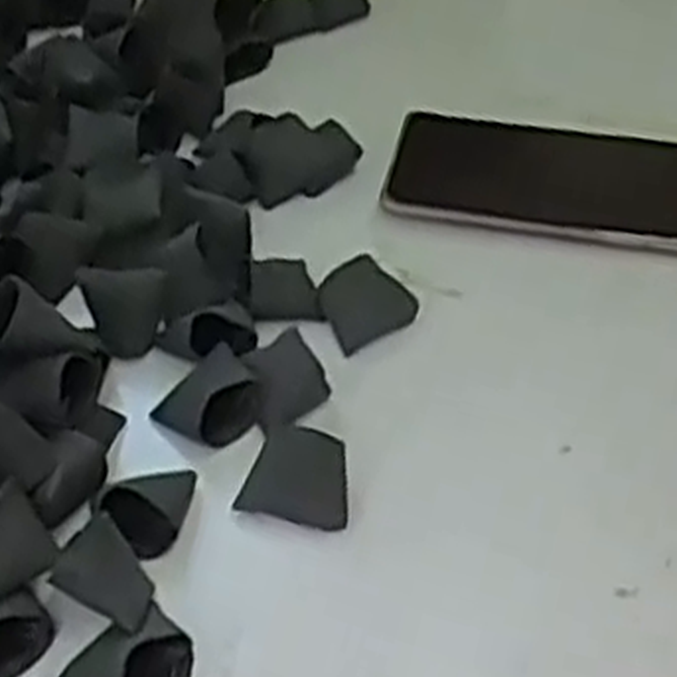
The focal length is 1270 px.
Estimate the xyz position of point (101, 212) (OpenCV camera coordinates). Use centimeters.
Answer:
(-11.2, -6.0, 59.6)

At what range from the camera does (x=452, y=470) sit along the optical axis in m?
0.518

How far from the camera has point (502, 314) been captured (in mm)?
575

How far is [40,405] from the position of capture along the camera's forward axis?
1.592 feet

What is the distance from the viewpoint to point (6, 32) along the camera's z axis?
75.0 cm

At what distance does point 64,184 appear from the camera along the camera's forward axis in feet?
2.005

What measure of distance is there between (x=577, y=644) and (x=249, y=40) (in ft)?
1.320

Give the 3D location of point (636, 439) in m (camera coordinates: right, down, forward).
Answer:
(0.121, 0.041, 0.525)

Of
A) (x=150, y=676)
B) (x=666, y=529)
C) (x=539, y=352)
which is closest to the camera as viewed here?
(x=150, y=676)

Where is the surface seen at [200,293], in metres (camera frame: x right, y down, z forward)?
(-0.062, -0.020, 0.569)

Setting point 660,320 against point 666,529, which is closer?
point 666,529

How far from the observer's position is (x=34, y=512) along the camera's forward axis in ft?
1.514

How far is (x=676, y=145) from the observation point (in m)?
0.644

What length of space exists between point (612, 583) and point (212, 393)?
0.561 feet

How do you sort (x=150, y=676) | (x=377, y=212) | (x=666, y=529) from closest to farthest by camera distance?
(x=150, y=676) → (x=666, y=529) → (x=377, y=212)

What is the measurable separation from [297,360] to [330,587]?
9.5cm

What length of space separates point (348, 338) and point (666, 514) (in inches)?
6.08

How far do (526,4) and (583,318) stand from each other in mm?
279

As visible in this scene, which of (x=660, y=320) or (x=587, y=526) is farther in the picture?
(x=660, y=320)

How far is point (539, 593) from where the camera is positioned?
0.488 meters

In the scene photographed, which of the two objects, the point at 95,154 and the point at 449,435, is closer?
the point at 449,435

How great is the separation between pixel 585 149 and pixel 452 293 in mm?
119

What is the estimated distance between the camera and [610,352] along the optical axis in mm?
564
